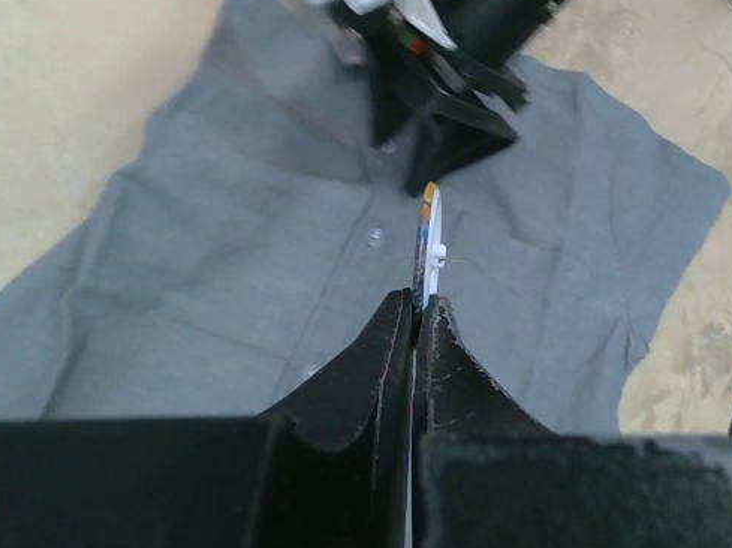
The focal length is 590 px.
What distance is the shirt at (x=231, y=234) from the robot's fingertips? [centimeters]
About 24.5 cm.
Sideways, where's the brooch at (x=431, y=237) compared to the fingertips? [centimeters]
About 0.4 cm to the right.
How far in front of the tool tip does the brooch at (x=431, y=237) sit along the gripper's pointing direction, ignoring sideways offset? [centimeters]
Roughly 1.2 cm ahead of the tips.
